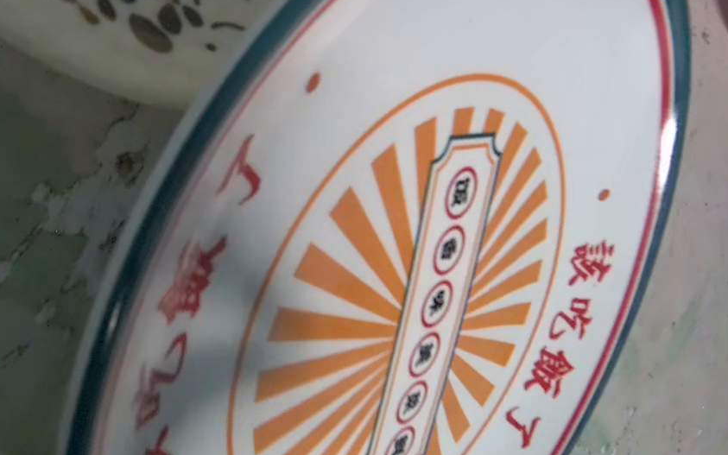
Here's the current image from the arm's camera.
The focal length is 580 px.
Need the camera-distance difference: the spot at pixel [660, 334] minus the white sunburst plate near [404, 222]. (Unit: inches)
approximately 6.0 inches

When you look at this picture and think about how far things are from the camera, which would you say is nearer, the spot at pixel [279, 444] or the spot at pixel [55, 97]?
the spot at pixel [55, 97]

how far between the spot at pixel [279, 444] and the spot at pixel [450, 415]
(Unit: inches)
approximately 2.5 inches

